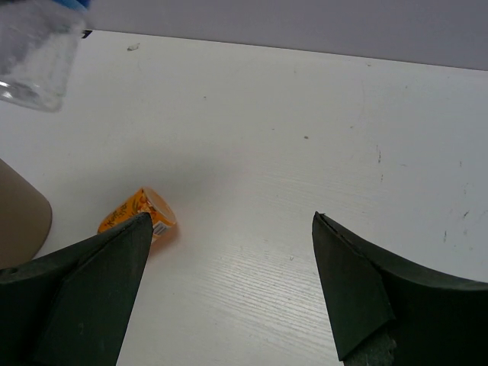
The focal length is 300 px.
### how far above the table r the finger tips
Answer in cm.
23.3

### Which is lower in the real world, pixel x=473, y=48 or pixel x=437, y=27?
pixel x=473, y=48

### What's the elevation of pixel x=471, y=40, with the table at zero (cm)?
4.6

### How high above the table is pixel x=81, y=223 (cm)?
0.0

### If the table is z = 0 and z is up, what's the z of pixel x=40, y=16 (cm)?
26.4

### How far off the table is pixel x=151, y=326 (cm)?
0.0

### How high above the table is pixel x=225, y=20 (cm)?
4.9

